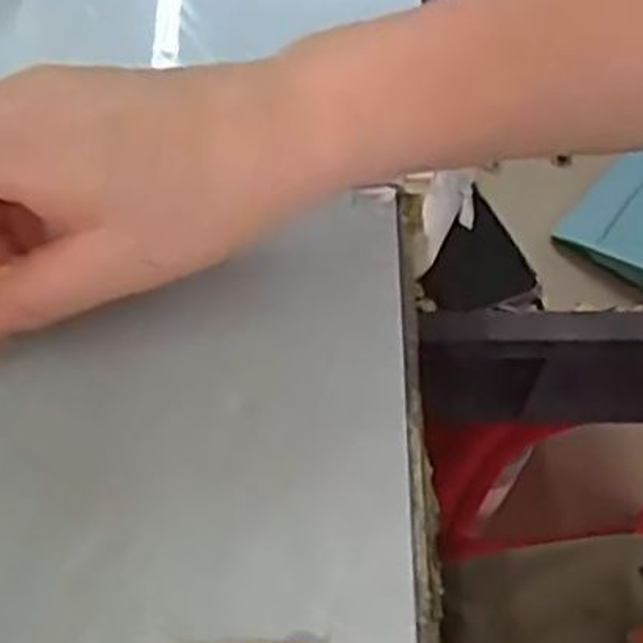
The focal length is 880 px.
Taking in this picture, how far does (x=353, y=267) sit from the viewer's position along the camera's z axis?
0.31m

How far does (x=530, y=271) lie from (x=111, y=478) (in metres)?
0.49

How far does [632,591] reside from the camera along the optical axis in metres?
0.42

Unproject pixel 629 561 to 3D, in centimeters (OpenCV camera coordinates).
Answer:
(15.0, 11.9, 44.0)

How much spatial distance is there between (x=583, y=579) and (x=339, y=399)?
22.1 cm

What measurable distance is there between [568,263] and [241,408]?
18.99 inches

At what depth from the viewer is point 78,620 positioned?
0.24 metres

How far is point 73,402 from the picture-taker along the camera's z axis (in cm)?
27.6

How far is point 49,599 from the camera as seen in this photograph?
0.24 m

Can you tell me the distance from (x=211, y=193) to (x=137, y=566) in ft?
0.36

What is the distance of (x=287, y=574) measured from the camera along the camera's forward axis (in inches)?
10.10

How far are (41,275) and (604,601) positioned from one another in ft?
1.01

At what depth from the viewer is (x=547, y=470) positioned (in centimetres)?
115.0

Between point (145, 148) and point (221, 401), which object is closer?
point (145, 148)

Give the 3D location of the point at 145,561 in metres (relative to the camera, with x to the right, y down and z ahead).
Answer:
(-0.052, 0.072, 0.254)

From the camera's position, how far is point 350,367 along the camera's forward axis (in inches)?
11.61

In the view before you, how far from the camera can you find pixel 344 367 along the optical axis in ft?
0.97

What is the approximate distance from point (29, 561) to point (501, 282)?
1.677 ft

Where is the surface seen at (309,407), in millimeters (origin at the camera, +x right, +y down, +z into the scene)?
(-4, 28, 287)
